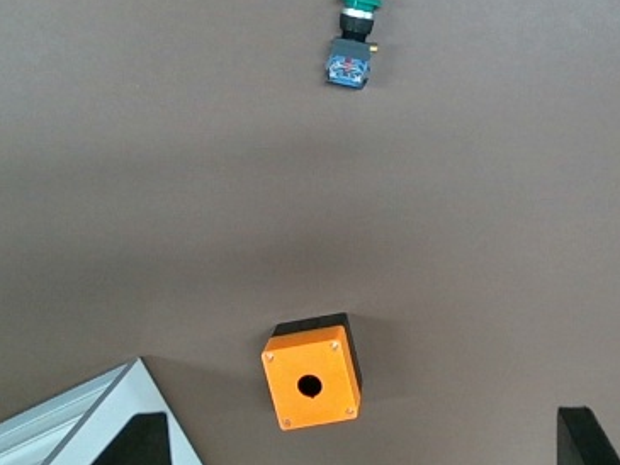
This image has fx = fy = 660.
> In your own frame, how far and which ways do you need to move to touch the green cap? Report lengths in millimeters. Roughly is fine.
left: 31 mm, then up: 167 mm, then forward: 414 mm
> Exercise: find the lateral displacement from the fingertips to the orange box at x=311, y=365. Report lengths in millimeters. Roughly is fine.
left: 71 mm
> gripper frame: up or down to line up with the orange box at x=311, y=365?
down
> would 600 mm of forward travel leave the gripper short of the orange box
no
